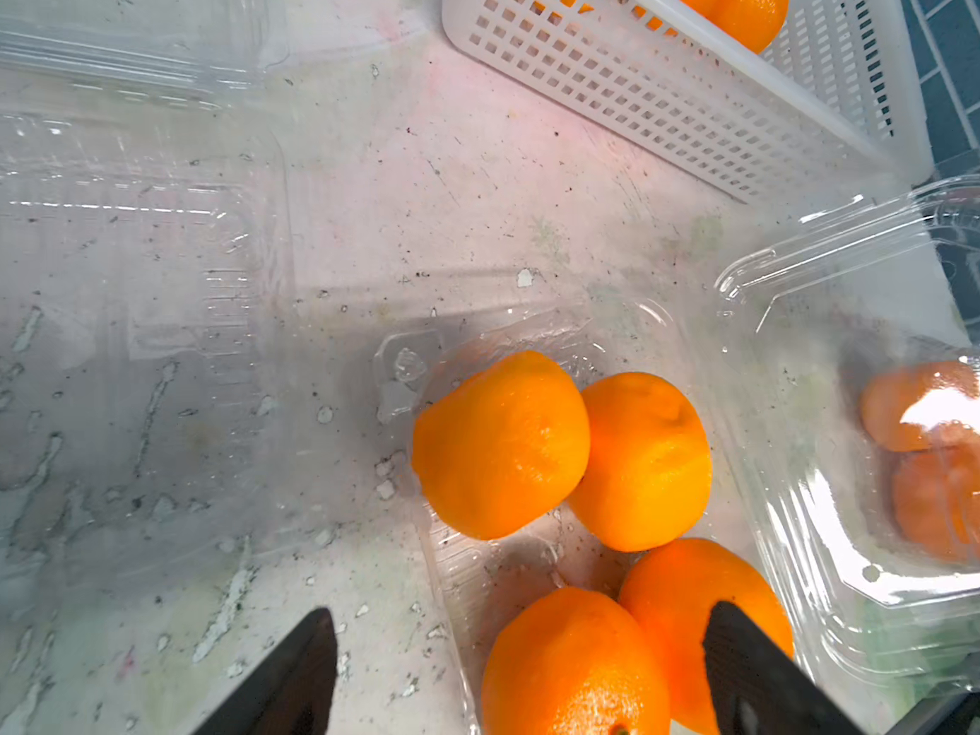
Direction check: does moving the orange at <502, 439> to the white basket at <803, 114> mean going left or right in the image?
=> right
Does the orange at <502, 439> lie farther from the camera than the white basket at <803, 114>, or closer to it?
=> closer
Is the orange at <502, 439> over 6.8 in across?
=> no
If someone slid the orange at <502, 439> over to the white basket at <803, 114>, would it travel up or down in the frame?
=> up
